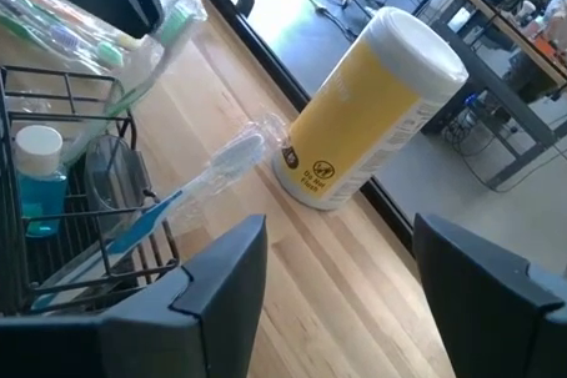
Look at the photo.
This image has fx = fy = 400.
If the arm must grab whichever item is horizontally nearer the right edge of the image, which does it take, the blue bottle at (39, 177) or the wrapped blue toothbrush at (171, 203)?
the wrapped blue toothbrush
Would a robot be mistaken if it reported that the wrapped blue toothbrush at (171, 203) appears right of the blue bottle at (39, 177) in the camera image?
no
